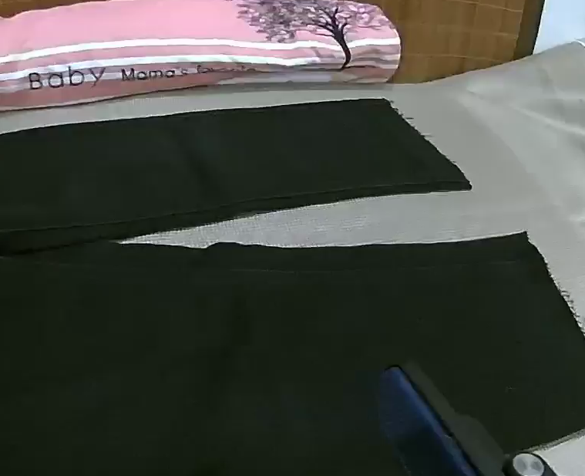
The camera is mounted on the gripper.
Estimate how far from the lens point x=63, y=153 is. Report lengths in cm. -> 43.4 cm from the camera.
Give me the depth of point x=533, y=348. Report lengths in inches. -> 12.6 in.
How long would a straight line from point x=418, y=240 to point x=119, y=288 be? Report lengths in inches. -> They're about 9.6 in apart.
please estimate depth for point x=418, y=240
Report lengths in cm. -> Approximately 39.8 cm.
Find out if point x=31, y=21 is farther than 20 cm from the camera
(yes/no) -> Yes
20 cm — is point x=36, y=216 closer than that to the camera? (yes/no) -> No
